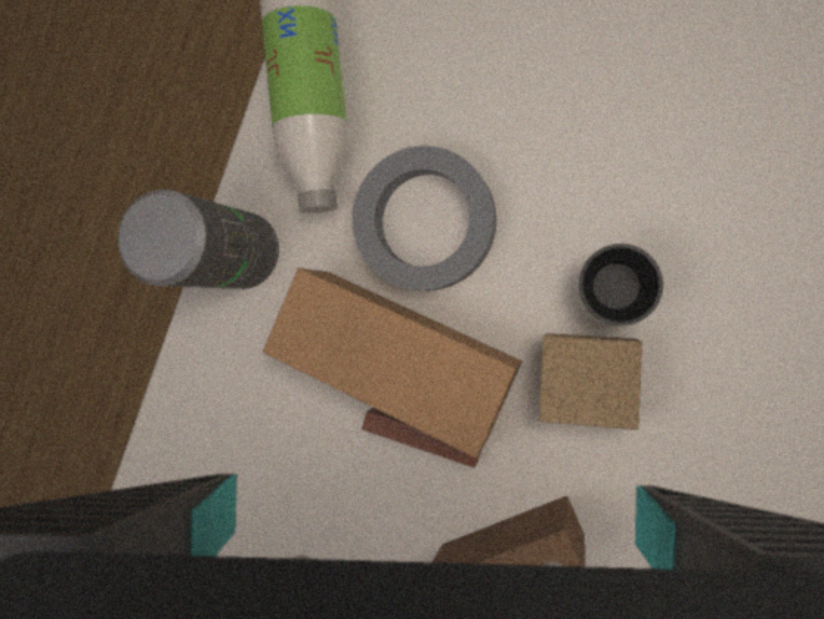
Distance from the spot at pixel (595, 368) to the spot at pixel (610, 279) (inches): 3.2 inches
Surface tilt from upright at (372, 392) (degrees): 90°
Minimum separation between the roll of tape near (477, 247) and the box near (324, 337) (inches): 0.6 inches
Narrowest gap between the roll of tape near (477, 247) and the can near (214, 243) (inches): 2.8 inches
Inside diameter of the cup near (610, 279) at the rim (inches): 2.0 inches
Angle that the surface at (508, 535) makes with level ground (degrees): 90°
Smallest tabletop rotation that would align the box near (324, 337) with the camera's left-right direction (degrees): 24°
